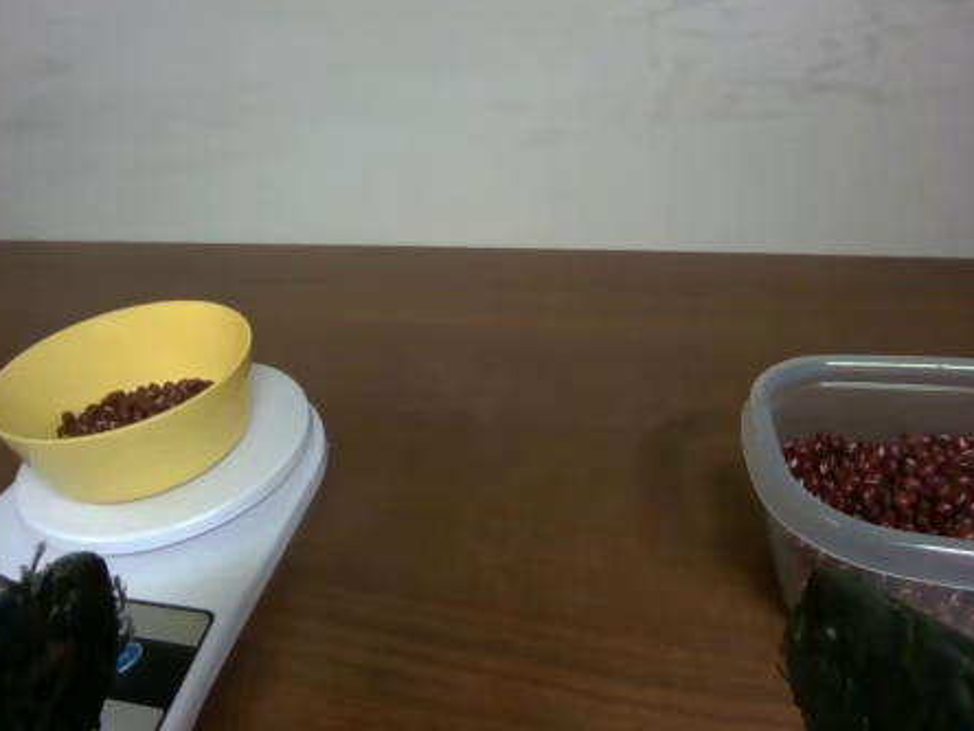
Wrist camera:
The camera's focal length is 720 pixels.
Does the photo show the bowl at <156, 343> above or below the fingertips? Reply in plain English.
The bowl at <156, 343> appears above the fingertips in the photo.
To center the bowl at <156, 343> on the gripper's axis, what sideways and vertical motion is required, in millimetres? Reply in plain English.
To center the bowl at <156, 343> on the tool axis, the gripper moves 166 mm left and 92 mm down.
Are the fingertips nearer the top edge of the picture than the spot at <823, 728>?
Yes.
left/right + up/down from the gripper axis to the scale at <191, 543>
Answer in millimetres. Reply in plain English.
Aligning the claw with the scale at <191, 543> in the gripper frame takes 119 mm left and 141 mm down.
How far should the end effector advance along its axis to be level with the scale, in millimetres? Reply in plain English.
Along where the gripper points, the separation between its tips and the scale is 172 mm.
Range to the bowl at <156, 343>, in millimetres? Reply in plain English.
As far as I can tell, the bowl at <156, 343> is 383 mm from the camera.
